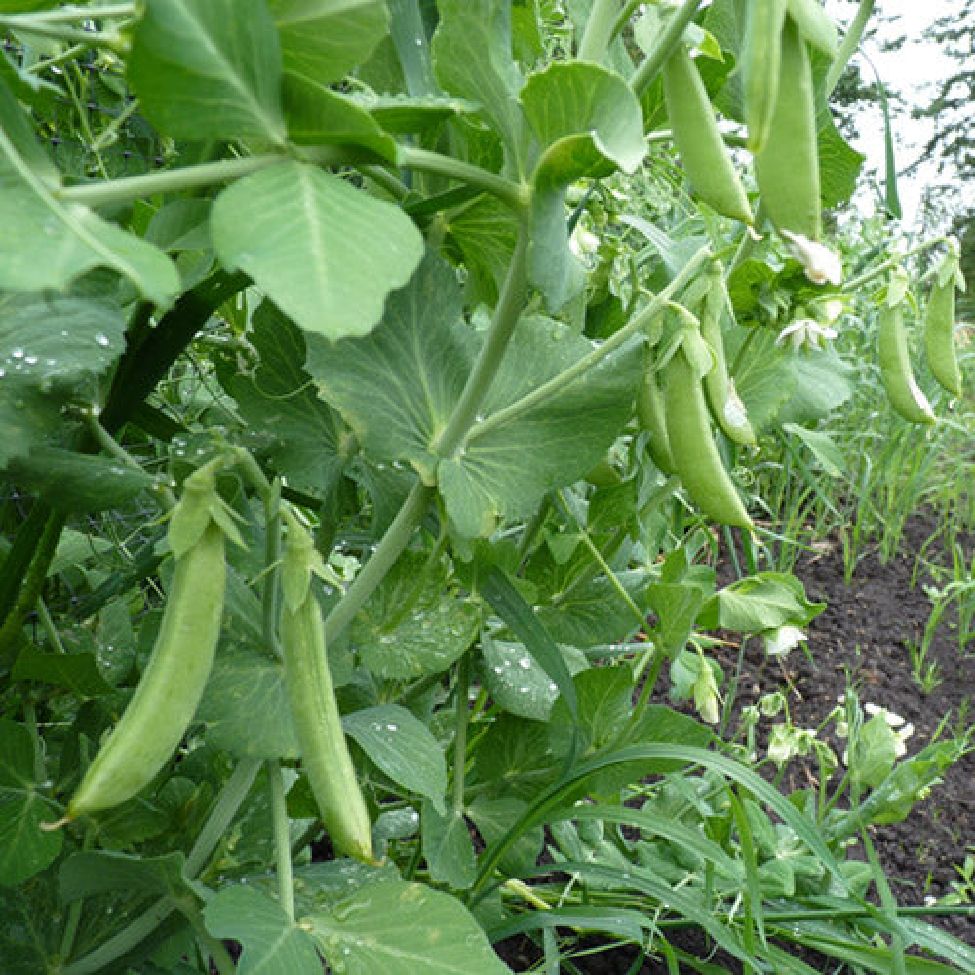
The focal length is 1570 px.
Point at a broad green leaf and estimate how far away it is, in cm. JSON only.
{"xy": [572, 153], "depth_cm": 33.6}
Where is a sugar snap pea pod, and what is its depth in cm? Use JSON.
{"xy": [316, 701], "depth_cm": 35.9}
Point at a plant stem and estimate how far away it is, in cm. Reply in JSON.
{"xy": [593, 353], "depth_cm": 41.8}
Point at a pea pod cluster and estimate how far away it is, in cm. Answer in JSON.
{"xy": [168, 656], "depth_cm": 33.3}
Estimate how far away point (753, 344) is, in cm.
53.6
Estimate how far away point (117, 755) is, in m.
0.330
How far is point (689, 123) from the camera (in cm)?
34.6
